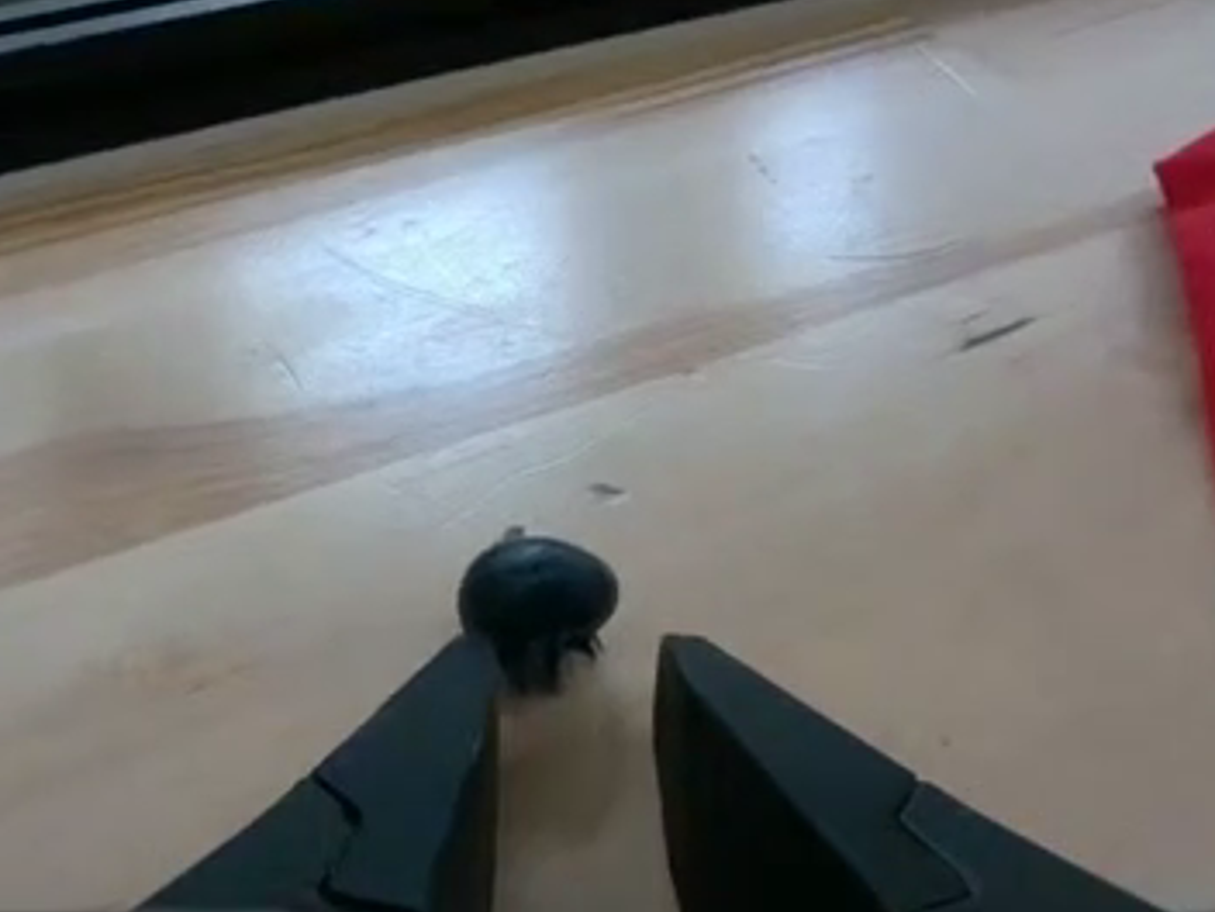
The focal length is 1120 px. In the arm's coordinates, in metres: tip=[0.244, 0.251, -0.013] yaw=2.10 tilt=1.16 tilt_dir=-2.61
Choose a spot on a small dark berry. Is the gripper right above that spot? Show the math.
Small dark berry: pixel (540, 592)
Where the gripper would land: (595, 720)
Offset right in the picture ≈ -0.005 m
Offset up in the picture ≈ 0.007 m
Picture right, in the arm's axes = (cos(yaw), sin(yaw)) = (cos(2.10), sin(2.10)) = (-0.505, 0.863)
Picture up, in the arm's axes = (-sin(yaw), cos(yaw)) = (-0.863, -0.505)
Move = offset right × picture right + offset up × picture up = -0.005 × (-0.505, 0.863) + 0.007 × (-0.863, -0.505) = (-0.004, -0.008) m
Goal = tip + move = (0.244, 0.251) + (-0.004, -0.008) = (0.240, 0.243) m
Distance to move = √((-0.004)² + (-0.008)²) = 0.009 m
Lined up (within 0.02 m)? 0.009 < 0.02, so yes
